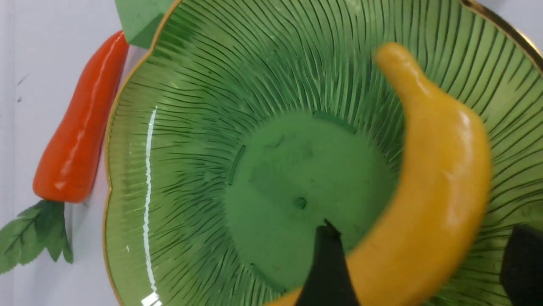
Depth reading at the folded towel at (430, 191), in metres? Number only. Not in the image.
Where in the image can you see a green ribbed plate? (191, 128)
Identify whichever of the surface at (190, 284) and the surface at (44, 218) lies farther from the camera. surface at (44, 218)
